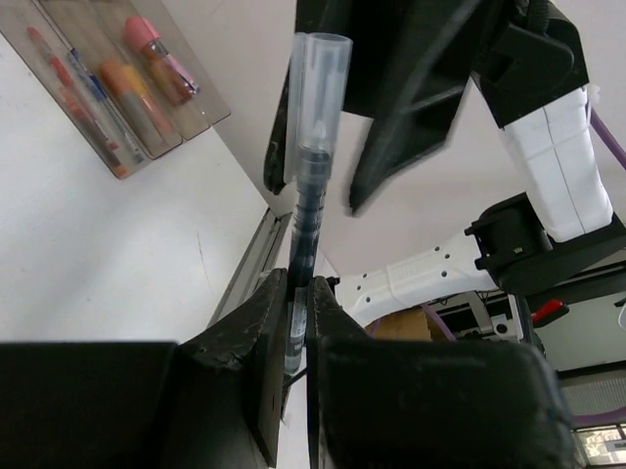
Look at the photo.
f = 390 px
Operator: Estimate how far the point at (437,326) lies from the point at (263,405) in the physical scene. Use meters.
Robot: Approx. 0.856m.
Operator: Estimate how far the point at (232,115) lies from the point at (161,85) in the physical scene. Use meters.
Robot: Approx. 0.170m.
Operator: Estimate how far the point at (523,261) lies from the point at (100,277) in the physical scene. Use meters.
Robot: Approx. 0.440m.
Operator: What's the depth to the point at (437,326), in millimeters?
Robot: Approx. 856mm.
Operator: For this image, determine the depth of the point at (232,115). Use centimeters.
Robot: Approx. 71.8cm.
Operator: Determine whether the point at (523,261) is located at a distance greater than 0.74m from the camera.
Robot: No.
